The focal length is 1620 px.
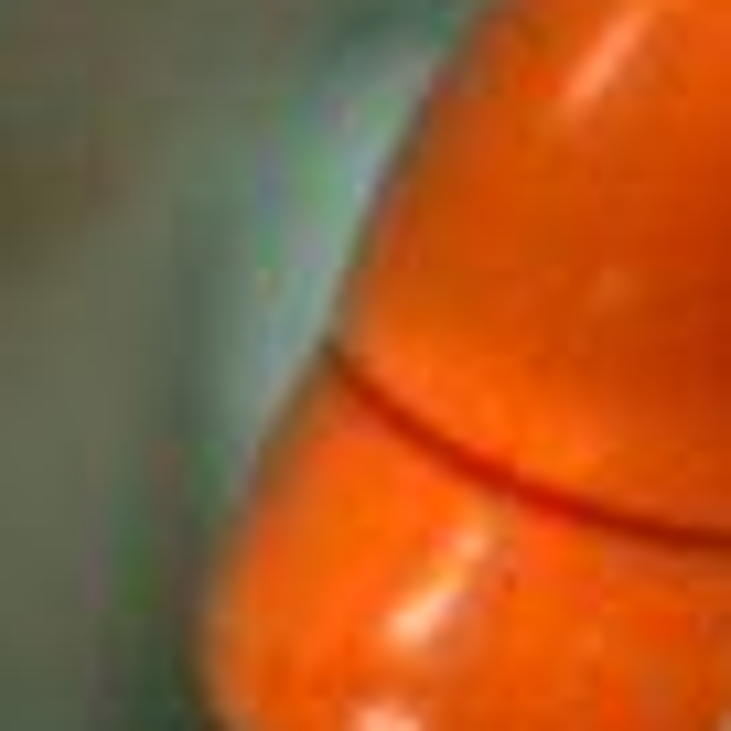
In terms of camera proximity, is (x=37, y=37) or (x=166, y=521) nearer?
(x=37, y=37)

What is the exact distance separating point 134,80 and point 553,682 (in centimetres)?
4.5

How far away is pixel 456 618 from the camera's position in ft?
0.33

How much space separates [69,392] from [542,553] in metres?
0.04

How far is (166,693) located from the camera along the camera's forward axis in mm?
123

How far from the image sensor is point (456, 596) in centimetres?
10.0

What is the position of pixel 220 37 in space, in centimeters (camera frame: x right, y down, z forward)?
(-0.9, -2.1, 10.5)

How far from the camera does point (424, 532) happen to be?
0.10 meters

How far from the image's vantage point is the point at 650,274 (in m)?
0.09

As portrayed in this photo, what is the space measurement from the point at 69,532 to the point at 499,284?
3.7 cm

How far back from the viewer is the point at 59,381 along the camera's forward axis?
11.0 cm

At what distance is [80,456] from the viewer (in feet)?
0.37

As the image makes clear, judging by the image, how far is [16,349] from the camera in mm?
105

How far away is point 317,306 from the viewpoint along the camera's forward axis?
0.12m

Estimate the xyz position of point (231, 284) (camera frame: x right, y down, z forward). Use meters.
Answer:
(-0.010, -0.006, 0.121)

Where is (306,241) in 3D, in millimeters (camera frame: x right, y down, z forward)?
(-4, -9, 121)

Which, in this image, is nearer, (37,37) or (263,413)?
(37,37)

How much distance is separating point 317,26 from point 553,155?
2.5 centimetres
